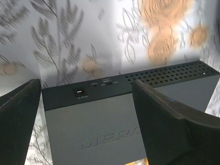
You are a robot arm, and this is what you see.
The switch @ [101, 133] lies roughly 4.8 cm from the fingertips.
